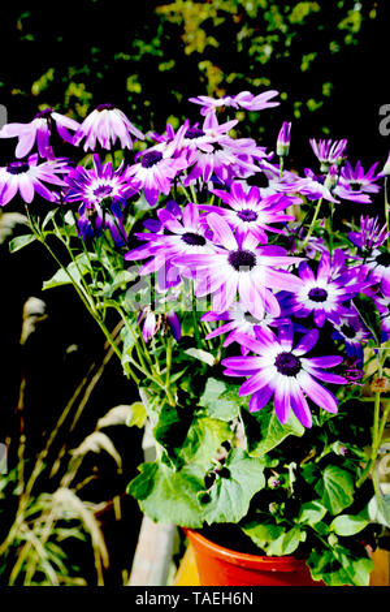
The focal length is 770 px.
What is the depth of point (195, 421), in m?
0.484
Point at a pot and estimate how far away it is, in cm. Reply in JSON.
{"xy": [245, 567], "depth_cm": 47.5}
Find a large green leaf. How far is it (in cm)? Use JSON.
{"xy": [233, 488], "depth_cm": 46.7}
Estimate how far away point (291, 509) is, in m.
0.477
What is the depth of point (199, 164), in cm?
43.6
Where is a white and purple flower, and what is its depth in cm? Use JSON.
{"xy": [285, 374], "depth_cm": 41.6}
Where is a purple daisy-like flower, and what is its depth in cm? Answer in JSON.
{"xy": [239, 271], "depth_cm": 39.4}
